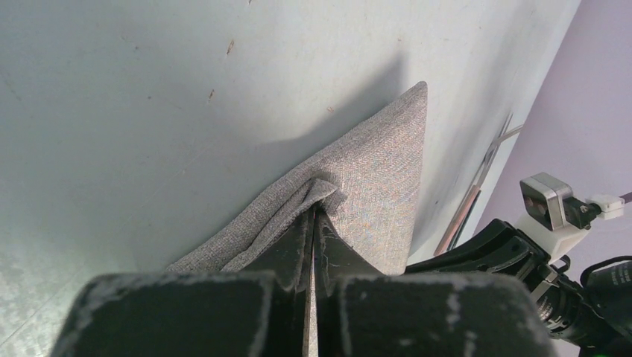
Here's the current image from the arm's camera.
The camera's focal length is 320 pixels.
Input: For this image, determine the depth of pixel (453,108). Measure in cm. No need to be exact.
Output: It's about 26 cm away.
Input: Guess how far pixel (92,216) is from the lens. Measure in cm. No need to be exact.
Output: It's roughly 8 cm from the lens.
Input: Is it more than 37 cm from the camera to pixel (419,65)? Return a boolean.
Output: false
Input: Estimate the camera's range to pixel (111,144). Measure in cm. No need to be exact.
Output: Estimated at 8 cm.
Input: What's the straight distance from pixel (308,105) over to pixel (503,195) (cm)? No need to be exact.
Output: ~68 cm
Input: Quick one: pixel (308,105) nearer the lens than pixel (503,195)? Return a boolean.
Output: true
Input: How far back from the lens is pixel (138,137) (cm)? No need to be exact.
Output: About 8 cm.
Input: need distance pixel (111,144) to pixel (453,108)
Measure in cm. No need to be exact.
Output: Around 25 cm, point to point.
